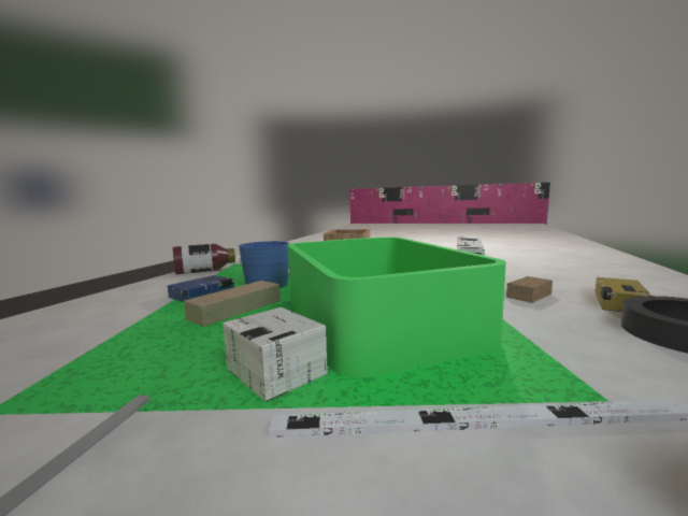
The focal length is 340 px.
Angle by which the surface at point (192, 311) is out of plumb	0 degrees
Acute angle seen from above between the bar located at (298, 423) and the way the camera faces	89 degrees
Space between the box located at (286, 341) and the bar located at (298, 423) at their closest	0.02 meters
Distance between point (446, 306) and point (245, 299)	0.25 meters
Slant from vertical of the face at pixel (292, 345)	0 degrees
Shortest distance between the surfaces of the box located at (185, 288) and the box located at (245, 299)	0.06 meters
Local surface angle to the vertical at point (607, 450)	90 degrees
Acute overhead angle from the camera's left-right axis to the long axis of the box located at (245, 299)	52 degrees
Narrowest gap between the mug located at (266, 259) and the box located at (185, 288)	0.02 meters
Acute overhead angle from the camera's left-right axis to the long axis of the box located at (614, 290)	59 degrees
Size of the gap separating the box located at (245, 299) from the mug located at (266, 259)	0.03 meters
